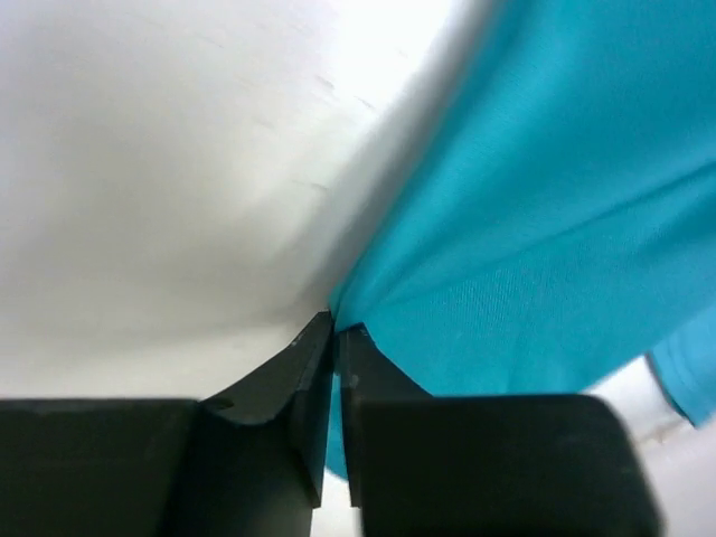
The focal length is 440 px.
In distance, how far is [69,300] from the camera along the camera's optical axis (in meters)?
0.129

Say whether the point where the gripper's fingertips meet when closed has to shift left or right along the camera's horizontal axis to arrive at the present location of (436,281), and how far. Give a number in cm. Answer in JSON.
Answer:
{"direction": "right", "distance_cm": 3.4}

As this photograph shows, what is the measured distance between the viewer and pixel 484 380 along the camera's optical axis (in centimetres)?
18.6

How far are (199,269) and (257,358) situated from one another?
4.5 centimetres

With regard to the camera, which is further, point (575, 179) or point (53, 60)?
point (575, 179)

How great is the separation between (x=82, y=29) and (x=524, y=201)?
0.123m

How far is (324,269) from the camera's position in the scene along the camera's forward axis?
0.471 feet

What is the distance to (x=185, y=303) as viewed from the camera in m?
0.139

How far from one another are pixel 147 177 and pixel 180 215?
13mm

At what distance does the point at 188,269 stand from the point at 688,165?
16.1 centimetres

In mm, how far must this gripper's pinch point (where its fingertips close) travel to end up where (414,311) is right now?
29

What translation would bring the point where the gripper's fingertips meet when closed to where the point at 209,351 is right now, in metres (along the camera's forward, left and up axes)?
(0.005, 0.045, -0.011)

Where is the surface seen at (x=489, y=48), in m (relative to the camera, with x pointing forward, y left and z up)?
(0.110, -0.036, 0.058)

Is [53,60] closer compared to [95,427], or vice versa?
[95,427]

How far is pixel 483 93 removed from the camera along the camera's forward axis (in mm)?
114

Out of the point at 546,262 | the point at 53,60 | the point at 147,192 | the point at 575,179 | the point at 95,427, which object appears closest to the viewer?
the point at 95,427

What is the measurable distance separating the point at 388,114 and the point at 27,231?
100 mm

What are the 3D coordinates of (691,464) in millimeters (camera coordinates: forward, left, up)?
(325, -258, -143)

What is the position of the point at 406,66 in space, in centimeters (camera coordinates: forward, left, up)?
(11.0, -1.4, 5.3)

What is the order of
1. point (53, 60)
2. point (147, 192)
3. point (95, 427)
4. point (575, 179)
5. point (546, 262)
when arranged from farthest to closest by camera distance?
point (546, 262), point (575, 179), point (147, 192), point (53, 60), point (95, 427)

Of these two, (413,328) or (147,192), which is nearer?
(147,192)

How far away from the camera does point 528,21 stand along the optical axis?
10.5cm

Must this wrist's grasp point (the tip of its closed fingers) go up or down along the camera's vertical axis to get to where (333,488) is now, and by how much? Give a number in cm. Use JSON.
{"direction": "down", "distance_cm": 9.6}

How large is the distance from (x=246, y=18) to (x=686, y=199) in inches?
6.20

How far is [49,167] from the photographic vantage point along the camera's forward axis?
0.345ft

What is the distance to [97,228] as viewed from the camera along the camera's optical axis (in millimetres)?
117

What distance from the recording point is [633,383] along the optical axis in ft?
0.766
